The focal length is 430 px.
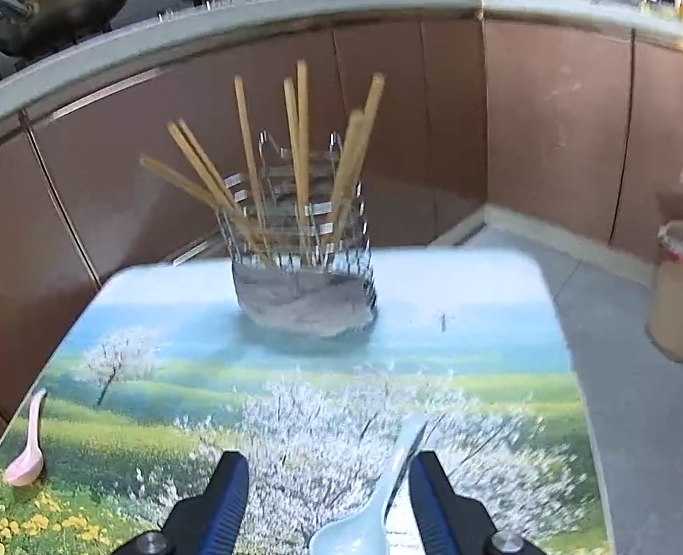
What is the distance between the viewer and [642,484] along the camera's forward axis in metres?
0.622

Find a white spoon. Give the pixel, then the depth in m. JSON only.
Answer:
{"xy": [366, 521], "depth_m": 0.252}

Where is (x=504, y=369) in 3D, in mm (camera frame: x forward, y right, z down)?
(353, 145, 78)

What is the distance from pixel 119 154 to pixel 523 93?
1.071 m

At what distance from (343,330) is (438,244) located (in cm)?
90.7

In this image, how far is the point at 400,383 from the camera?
1.174 feet

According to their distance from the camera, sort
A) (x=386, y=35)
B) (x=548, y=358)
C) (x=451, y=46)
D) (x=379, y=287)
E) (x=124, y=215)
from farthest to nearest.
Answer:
1. (x=451, y=46)
2. (x=386, y=35)
3. (x=124, y=215)
4. (x=379, y=287)
5. (x=548, y=358)

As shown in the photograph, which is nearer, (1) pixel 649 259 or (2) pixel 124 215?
(2) pixel 124 215

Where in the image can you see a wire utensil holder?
[304, 268]

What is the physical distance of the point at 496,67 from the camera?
1111mm

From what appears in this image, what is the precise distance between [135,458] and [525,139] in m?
1.271

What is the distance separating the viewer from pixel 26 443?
0.343 meters

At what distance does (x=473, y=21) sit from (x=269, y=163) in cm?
79.1

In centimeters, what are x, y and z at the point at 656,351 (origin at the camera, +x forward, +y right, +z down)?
(88.3, 82.2, 15.3)

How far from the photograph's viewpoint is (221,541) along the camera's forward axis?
7.9 cm

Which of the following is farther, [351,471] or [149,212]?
[149,212]

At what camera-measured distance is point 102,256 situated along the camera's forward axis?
581mm

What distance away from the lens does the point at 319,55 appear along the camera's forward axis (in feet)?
2.426

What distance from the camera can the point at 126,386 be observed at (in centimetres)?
39.9
